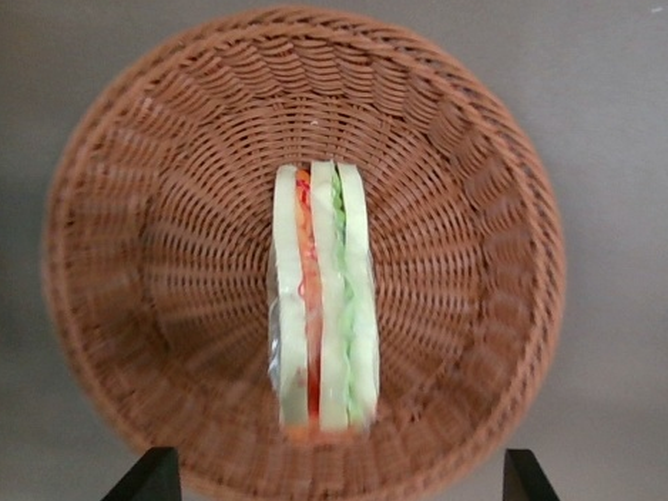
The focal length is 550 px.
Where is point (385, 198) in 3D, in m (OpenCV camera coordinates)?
(0.031, -0.031, 0.333)

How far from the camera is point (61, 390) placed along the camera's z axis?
402 mm

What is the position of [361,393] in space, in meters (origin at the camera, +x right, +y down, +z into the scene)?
(0.013, 0.066, 0.252)

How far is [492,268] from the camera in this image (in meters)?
0.331

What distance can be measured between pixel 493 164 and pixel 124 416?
10.39 inches

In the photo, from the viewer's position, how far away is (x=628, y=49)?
31.6cm

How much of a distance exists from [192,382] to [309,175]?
0.546ft

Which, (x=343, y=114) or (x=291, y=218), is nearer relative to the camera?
(x=291, y=218)

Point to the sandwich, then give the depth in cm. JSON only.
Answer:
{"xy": [324, 295], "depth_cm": 26.9}

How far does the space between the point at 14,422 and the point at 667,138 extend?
0.480m

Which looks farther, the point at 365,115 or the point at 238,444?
the point at 238,444

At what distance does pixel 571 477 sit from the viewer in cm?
36.4

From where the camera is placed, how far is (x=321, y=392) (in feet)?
0.825

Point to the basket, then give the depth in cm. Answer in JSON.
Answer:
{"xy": [497, 204], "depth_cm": 30.8}

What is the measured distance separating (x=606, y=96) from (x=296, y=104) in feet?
0.607

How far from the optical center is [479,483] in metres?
0.373

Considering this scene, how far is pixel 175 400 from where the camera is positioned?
362 millimetres

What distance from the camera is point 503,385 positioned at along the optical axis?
305mm
